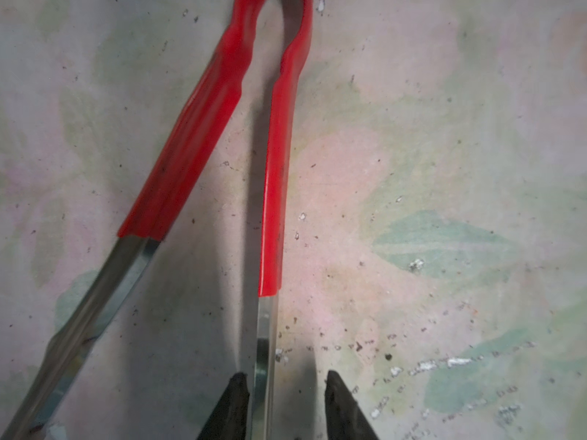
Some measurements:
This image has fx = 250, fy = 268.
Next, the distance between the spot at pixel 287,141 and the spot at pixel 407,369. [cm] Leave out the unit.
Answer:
10.4
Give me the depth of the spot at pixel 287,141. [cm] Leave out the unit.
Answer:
10.4
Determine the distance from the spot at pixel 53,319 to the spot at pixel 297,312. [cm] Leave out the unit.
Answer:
12.5
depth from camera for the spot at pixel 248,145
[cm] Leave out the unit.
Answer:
11.2
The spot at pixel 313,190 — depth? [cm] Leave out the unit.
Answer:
10.9
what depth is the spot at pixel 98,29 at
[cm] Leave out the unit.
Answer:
12.0
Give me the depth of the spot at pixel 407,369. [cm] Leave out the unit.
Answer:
10.3
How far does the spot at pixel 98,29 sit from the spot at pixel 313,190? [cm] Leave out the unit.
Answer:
12.6
